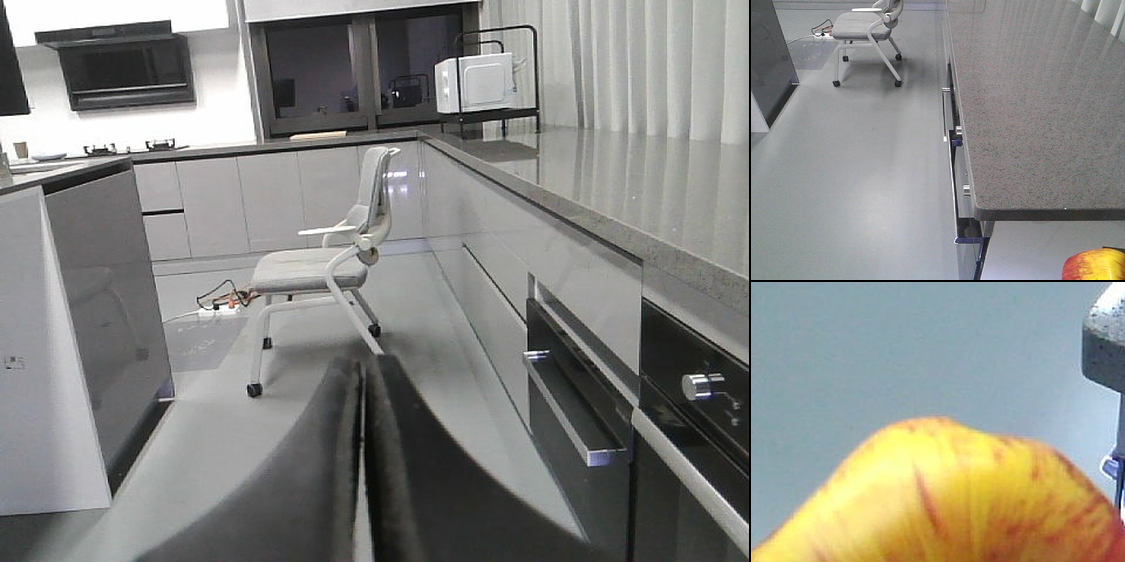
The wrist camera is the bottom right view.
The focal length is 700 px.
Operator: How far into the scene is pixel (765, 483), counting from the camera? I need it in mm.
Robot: 1345 mm
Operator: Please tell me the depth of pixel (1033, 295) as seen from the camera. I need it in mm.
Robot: 1527 mm
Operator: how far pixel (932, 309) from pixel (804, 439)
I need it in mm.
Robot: 412 mm
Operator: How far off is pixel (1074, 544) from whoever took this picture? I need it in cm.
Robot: 8.9 cm
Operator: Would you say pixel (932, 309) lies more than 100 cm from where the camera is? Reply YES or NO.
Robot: YES
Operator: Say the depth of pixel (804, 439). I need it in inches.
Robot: 54.7 in
